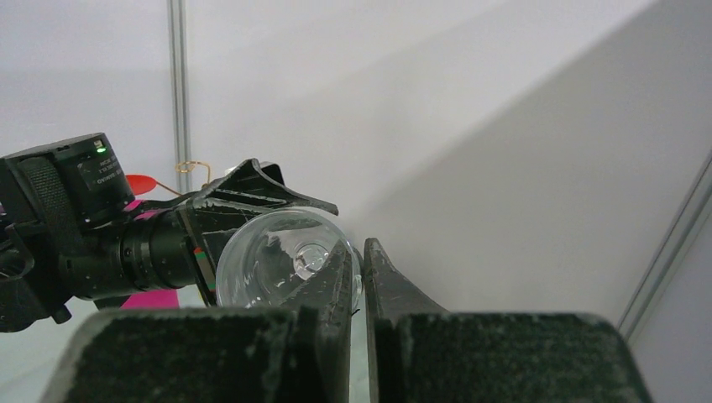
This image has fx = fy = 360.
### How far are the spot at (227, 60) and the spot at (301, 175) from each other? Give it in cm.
35.0 cm.

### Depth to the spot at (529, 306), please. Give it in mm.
801 mm.

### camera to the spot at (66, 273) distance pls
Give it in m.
0.250 m.

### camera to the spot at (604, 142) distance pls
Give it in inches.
25.5 in.

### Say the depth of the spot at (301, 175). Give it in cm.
94.2 cm.

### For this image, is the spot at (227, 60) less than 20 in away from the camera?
No.

